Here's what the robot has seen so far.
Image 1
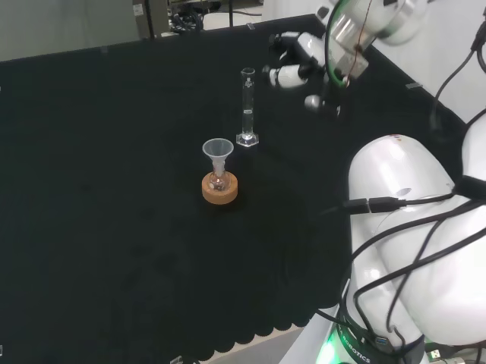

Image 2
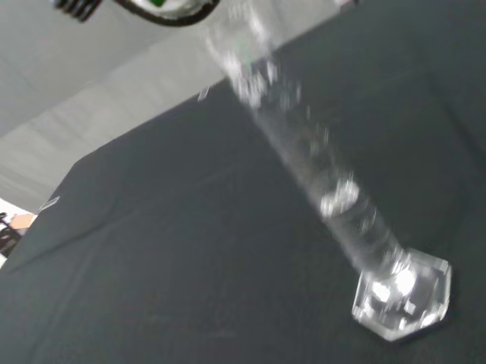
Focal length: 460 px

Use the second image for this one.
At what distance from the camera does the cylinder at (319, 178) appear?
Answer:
The camera is 9.0 in from the cylinder at (319, 178).
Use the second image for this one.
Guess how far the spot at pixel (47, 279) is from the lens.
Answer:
It's 24.0 in away.
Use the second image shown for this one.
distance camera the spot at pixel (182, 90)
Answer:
It's 76.4 in away.
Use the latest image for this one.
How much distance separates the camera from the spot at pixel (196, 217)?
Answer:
Looks like 20.0 in.
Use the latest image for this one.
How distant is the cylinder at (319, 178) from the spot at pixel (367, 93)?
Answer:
Around 12.1 in, point to point.
